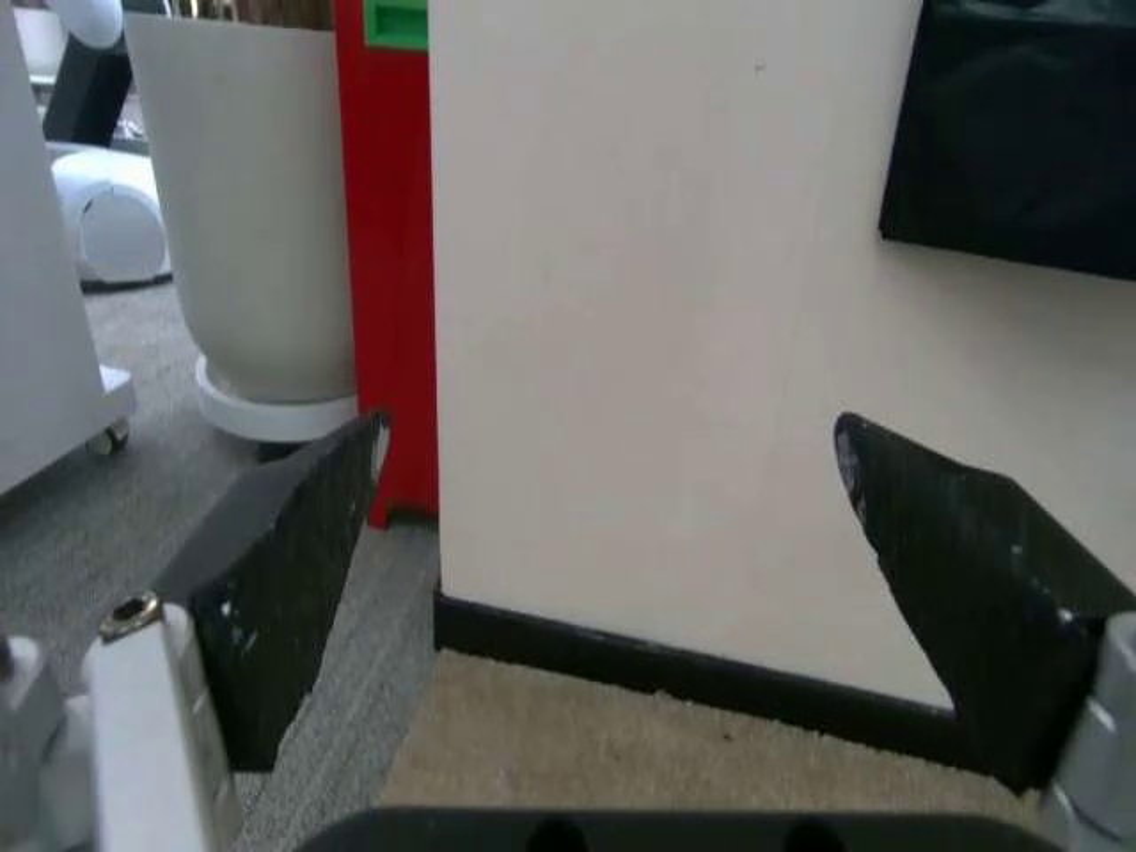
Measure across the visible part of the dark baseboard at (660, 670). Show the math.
Physical size ~ 58.5 cm
Opposite edges: (435, 618), (963, 741)
Size in the image = sqrt((963 - 435)**2 + (741 - 618)**2) = 542 px
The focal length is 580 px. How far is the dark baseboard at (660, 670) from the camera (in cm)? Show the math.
Depth = focal length * physical size / size in the image = 580 * 58.5 / 542 = 62.6 cm
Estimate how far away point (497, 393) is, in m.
0.59
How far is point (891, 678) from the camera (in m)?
0.61
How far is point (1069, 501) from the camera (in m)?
0.51
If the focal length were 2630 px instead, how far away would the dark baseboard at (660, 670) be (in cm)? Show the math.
Depth = focal length * physical size / size in the image = 2630 * 58.5 / 542 = 283.9 cm
